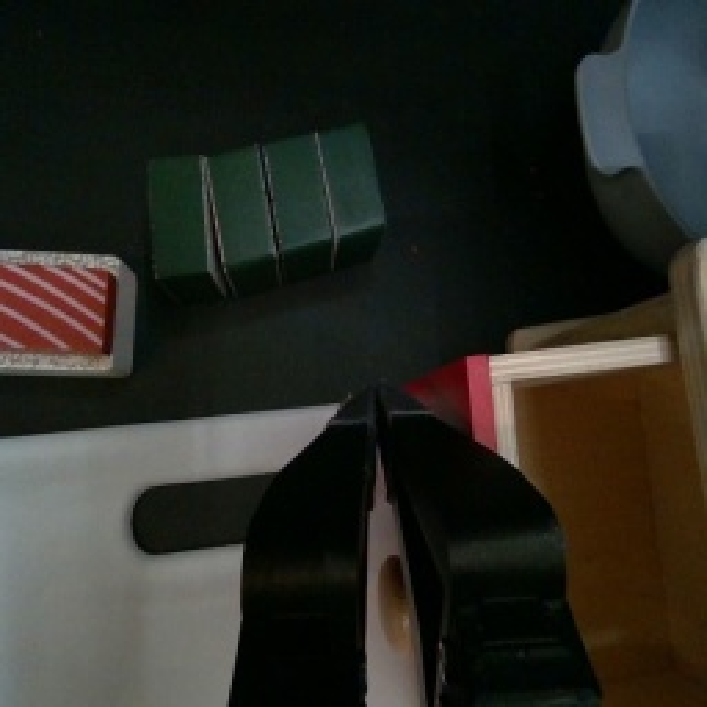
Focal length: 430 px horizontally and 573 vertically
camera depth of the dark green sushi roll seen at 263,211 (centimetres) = 19.0
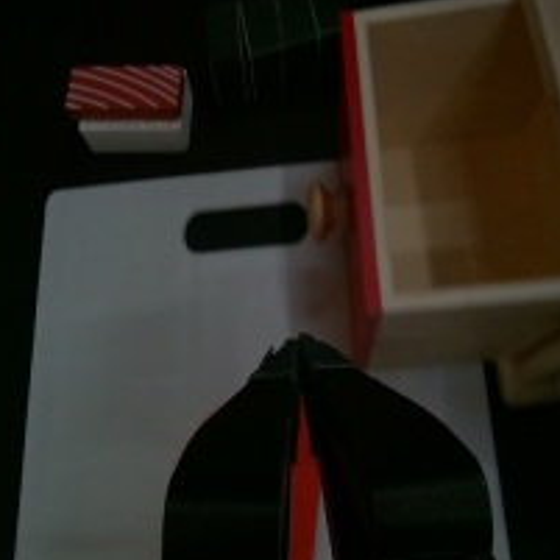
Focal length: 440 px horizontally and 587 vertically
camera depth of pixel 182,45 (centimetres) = 34.3
